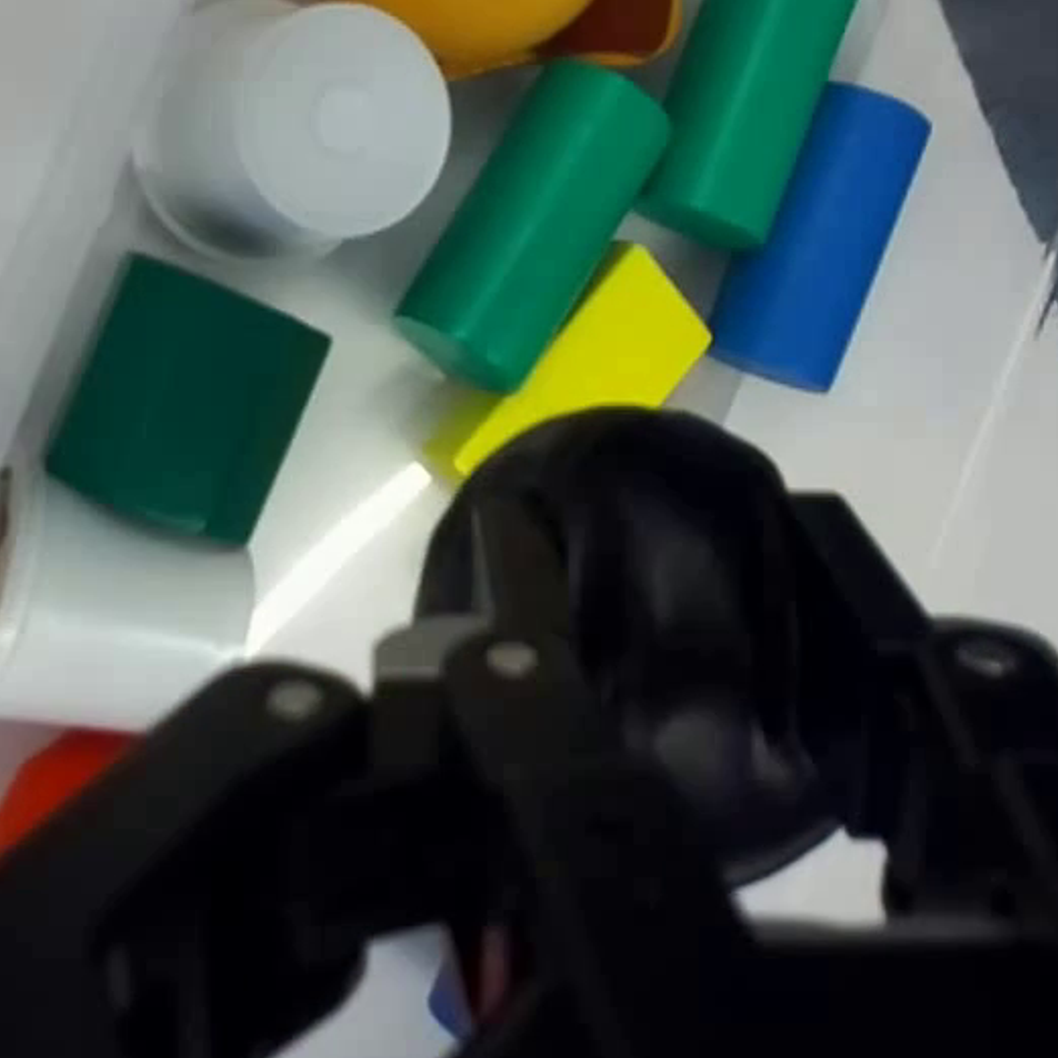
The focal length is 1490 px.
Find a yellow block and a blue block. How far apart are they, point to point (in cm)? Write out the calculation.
Yellow block: pixel (630, 344), depth ≈ 30.0 cm
Blue block: pixel (792, 293), depth ≈ 31.2 cm
Gap across the image ≈ 3.8 cm
Depth gap = 31.2 - 30.0 = 1.2 cm
Straight-line distance = sqrt(gap across the image^2 + depth gap^2) = sqrt(3.8^2 + 1.2^2) = 4.0 cm
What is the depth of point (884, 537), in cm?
36.1
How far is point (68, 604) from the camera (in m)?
0.246
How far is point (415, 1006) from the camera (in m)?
0.331
